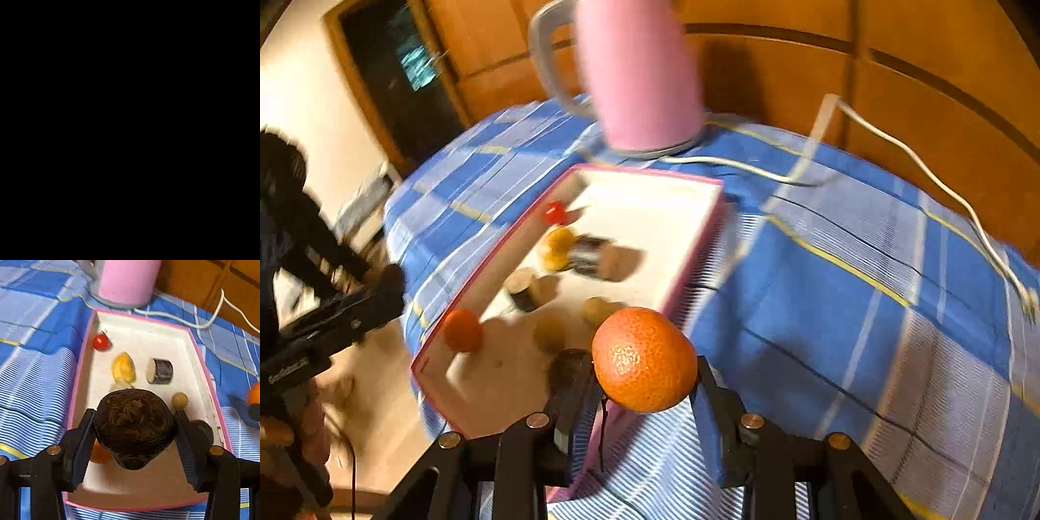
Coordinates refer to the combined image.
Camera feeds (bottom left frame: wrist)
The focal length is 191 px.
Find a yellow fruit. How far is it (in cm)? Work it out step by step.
Pixel: (124, 368)
Edge pixels: (111, 373), (134, 367)
Apparent span = √((134 − 111)² + (373 − 367)²) = 24 px
True span ≈ 3.1 cm
Distance from the camera = focal length × true span / apparent span = 191 × 3.1 / 24 = 24.7 cm
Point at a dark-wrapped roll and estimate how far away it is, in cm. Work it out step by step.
Pixel: (160, 371)
Edge pixels: (147, 371), (173, 371)
Apparent span = 173 − 147 = 26 px
True span ≈ 3.7 cm
Distance from the camera = focal length × true span / apparent span = 191 × 3.7 / 26 = 27.2 cm
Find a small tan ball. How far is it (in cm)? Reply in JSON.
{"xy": [180, 400], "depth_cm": 24.3}
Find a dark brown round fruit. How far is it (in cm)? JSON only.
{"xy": [135, 426], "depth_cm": 9.6}
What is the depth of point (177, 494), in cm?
17.0
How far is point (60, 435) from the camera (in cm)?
16.4
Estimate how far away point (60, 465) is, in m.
0.069
